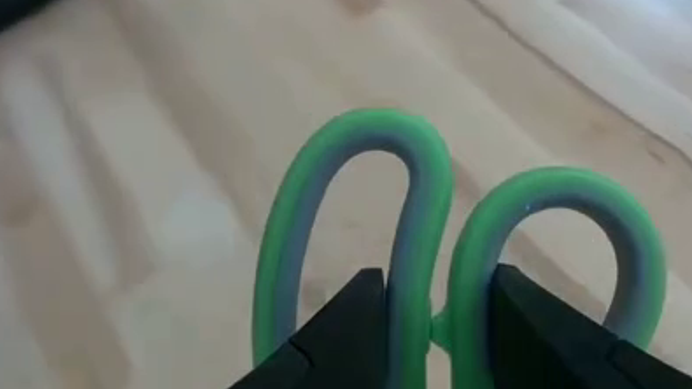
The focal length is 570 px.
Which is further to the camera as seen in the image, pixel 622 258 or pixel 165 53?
pixel 165 53

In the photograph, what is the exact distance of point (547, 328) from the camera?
0.076 meters

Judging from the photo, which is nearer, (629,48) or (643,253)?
(643,253)

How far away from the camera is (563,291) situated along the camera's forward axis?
28.9 cm

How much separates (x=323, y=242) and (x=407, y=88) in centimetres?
11.7

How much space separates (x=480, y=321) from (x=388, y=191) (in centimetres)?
24.3

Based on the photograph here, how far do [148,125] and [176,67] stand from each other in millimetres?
51

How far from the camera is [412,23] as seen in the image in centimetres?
39.7

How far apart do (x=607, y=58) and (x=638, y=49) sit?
0.067 ft

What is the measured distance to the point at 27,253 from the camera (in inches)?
14.99

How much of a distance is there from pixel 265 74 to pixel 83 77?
147 millimetres

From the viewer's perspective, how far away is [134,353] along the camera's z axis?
1.083ft

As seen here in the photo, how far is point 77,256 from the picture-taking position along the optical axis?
14.57 inches

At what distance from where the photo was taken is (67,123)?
42.7 cm

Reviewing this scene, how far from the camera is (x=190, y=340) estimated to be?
12.82 inches

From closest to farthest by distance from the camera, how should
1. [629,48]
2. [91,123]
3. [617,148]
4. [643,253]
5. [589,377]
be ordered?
[589,377] → [643,253] → [617,148] → [629,48] → [91,123]

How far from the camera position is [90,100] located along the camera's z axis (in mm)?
432

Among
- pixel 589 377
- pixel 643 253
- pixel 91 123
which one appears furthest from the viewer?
pixel 91 123

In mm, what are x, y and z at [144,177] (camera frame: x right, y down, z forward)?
(-131, -11, 387)

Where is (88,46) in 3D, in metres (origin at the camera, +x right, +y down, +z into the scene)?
(-0.198, -0.115, 0.460)

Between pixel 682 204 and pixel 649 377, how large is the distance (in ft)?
0.906

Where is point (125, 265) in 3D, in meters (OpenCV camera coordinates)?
(-0.134, 0.043, 0.359)

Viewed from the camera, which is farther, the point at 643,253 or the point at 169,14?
the point at 169,14
